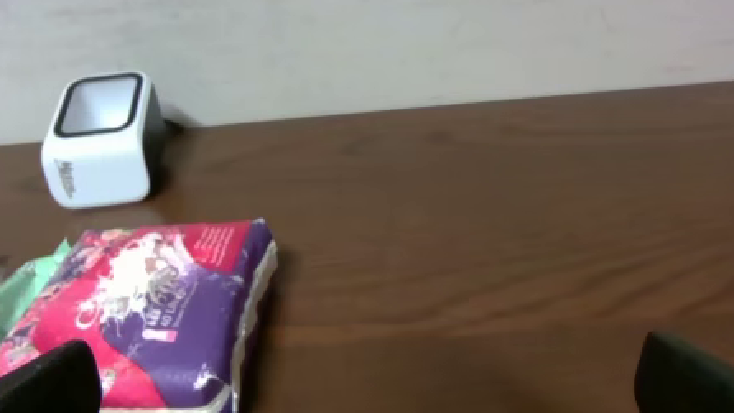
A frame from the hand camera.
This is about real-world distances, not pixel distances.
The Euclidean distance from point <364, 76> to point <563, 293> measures 34.6 centimeters.
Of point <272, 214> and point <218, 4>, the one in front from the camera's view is point <272, 214>.
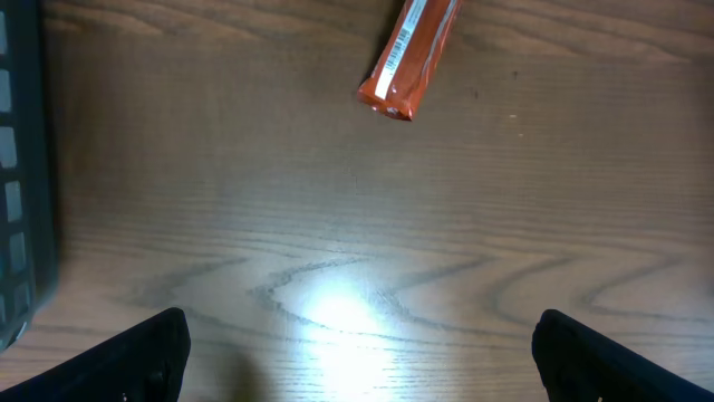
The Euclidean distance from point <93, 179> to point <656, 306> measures 53.2 centimeters.
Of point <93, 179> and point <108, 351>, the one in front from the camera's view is point <108, 351>.
